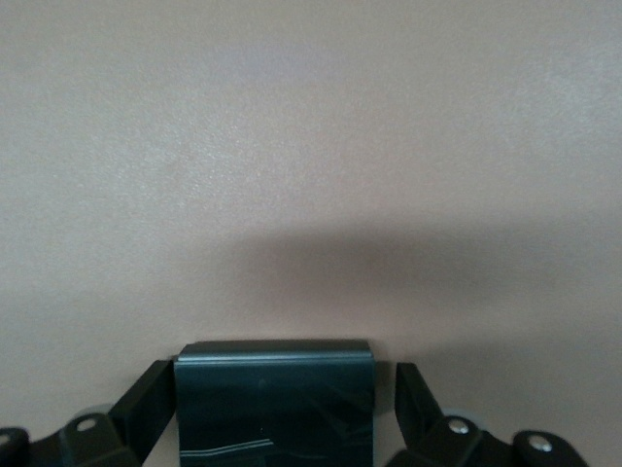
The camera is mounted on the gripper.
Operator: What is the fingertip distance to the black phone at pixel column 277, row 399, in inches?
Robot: 1.3
